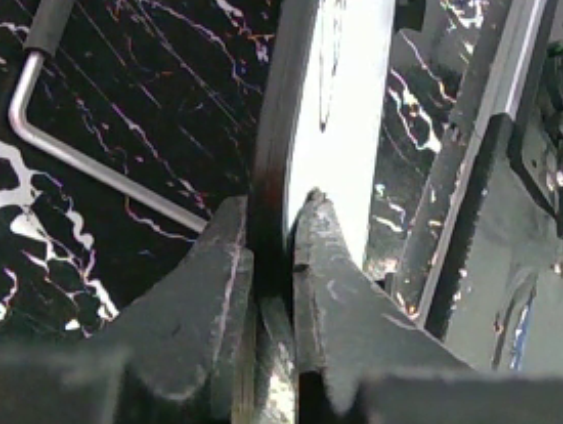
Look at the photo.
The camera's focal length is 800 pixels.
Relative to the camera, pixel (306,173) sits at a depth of 13.1 cm.
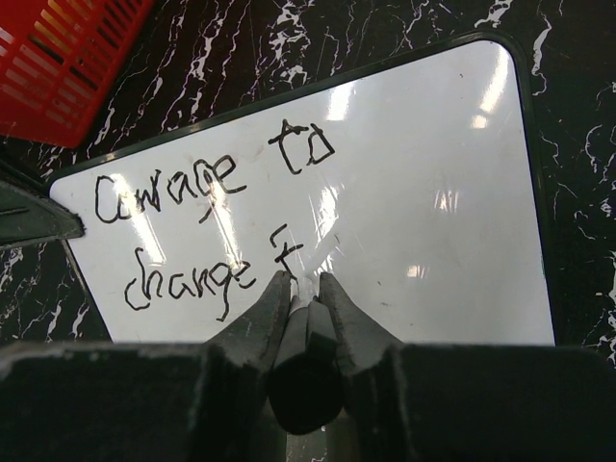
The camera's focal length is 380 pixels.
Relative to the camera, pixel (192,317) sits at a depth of 25.4 cm.
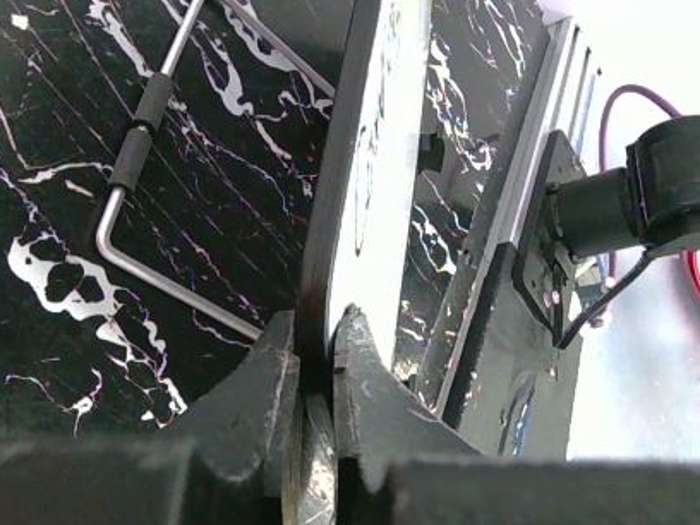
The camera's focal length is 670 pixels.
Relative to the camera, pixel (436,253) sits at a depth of 42.0 cm.
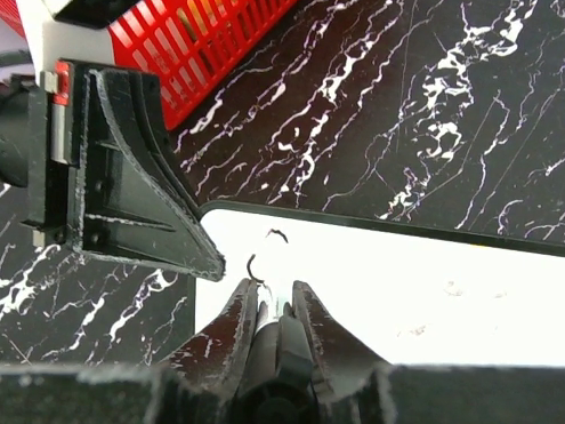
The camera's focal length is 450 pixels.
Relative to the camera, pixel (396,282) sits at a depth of 20.3 cm.
